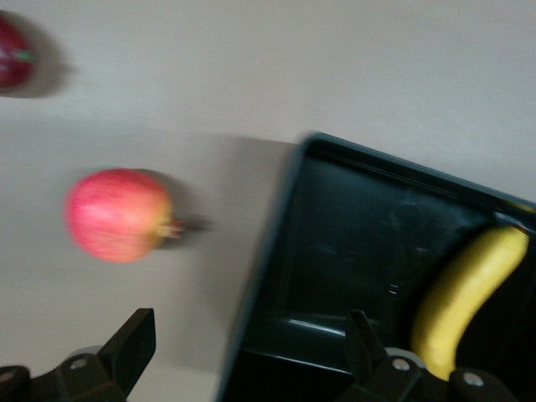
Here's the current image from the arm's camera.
What is the position of the banana relative to the gripper's fingertip point, as x, y, z in mm with camera axes x right, y up, z forward?
=> (207, -1, 141)
